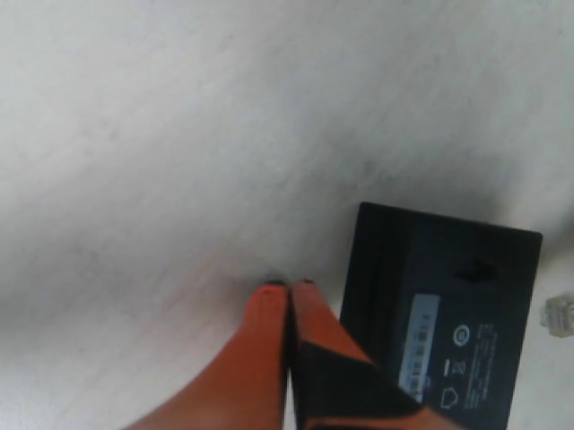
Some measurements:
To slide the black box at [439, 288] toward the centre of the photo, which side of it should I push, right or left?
Right.
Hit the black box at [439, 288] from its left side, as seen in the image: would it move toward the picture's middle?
No.
